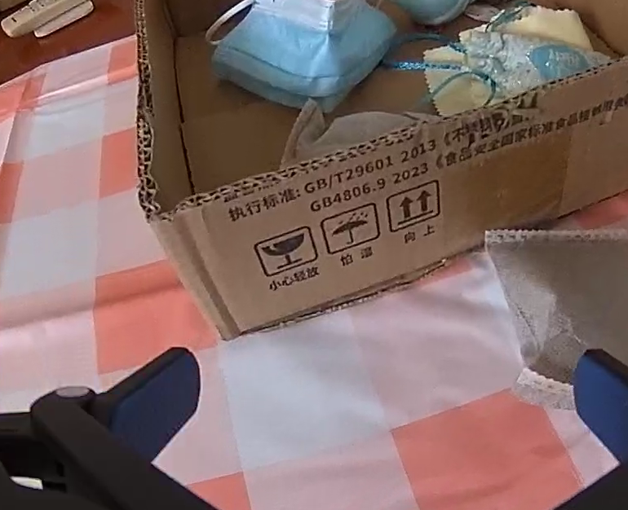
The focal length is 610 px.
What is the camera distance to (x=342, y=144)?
0.246 metres

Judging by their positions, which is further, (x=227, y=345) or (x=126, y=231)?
(x=126, y=231)

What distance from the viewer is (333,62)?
0.269 meters

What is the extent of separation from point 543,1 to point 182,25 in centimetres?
23.8

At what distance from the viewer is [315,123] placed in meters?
0.265

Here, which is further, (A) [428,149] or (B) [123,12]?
(B) [123,12]

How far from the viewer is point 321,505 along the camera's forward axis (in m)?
0.196

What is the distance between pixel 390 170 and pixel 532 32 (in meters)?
0.154

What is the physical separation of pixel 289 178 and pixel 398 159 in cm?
3.6

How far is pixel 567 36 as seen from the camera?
28.1 cm

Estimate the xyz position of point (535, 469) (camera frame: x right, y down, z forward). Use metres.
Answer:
(0.073, 0.074, 0.188)

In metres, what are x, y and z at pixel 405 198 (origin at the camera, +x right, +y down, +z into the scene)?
(0.031, -0.019, 0.207)

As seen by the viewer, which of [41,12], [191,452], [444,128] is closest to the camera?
[444,128]

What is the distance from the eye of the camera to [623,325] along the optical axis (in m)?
0.201

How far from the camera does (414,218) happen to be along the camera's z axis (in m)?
0.217

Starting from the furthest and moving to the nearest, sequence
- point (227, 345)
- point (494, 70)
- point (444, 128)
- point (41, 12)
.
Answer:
1. point (41, 12)
2. point (494, 70)
3. point (227, 345)
4. point (444, 128)

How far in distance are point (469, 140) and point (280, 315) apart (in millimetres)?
98

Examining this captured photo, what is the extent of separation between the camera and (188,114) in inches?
12.67

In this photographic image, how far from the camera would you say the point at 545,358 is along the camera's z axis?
19.3 cm

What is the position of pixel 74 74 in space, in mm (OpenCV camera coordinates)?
(-176, -126, 404)

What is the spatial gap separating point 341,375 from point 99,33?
1.600ft

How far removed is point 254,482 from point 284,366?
0.158 feet

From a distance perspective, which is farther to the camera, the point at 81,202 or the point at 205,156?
the point at 81,202
